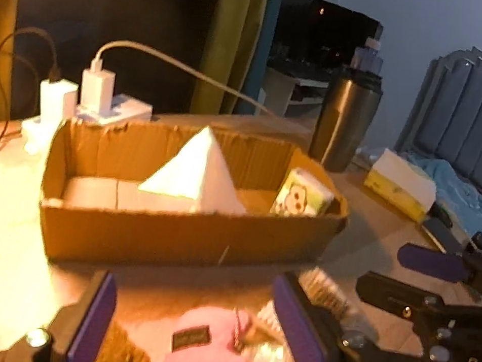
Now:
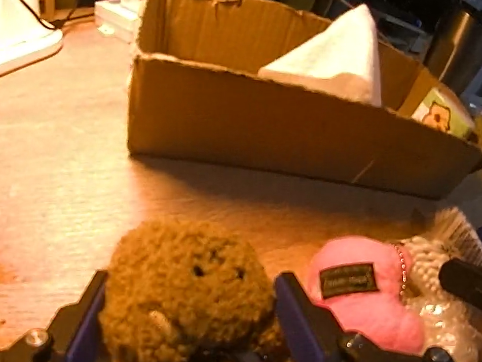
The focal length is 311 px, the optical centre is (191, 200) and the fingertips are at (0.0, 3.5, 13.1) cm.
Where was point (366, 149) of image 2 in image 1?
[217, 240]
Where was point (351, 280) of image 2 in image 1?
[192, 337]
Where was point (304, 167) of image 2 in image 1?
[174, 258]
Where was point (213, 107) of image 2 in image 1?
[94, 231]
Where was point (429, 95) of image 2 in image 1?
[289, 178]
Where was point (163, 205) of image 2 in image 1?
[72, 295]
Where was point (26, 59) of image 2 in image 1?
out of view
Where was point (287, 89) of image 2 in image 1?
[138, 215]
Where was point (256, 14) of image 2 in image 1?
[139, 135]
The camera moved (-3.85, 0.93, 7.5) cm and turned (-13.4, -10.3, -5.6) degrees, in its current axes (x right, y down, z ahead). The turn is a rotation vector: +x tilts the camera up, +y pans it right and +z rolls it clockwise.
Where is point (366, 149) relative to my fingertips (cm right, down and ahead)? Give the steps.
Same point in image 1: (217, 240)
Lens distortion: too large to triangulate
Estimated depth ~ 15.7 cm
Right of the camera ~ 10.0 cm
Down from the camera ~ -3.0 cm
From the fingertips = (right, down, depth) - fingertips = (10.0, -3.0, 15.7) - (0.0, 3.5, 13.1) = (10.0, -6.5, 2.6) cm
Would the fingertips close on that exact spot? no
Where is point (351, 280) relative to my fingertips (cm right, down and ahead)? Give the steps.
Same point in image 1: (192, 337)
Lens distortion: too large to triangulate
Estimated depth ~ 11.2 cm
Right of the camera ~ 6.5 cm
Down from the camera ~ 3.2 cm
From the fingertips = (right, down, depth) - fingertips = (6.5, 3.2, 11.2) - (0.0, 3.5, 13.1) = (6.5, -0.3, -1.9) cm
Would the fingertips close on that exact spot? no
